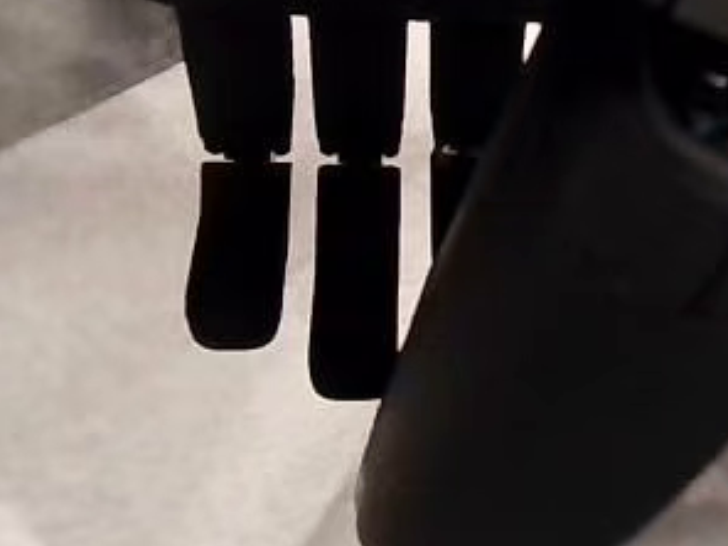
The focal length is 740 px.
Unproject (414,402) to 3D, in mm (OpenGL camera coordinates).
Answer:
(6, -14, -83)

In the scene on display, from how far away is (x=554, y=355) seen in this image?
0.223 ft

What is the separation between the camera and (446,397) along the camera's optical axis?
3.07 inches

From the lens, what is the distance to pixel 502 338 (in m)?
0.069

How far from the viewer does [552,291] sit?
0.063 metres

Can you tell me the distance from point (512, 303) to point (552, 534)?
0.118 ft

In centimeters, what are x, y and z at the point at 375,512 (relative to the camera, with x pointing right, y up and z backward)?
(0.2, -3.2, -10.0)

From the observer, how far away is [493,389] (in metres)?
0.073

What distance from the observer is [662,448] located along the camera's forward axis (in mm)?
73

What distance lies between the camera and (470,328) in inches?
2.80

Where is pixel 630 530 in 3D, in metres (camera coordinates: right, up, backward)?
(0.031, -0.030, -0.084)

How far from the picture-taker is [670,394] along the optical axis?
2.68 inches

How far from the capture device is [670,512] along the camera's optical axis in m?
0.238

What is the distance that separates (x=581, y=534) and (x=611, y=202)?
0.155ft
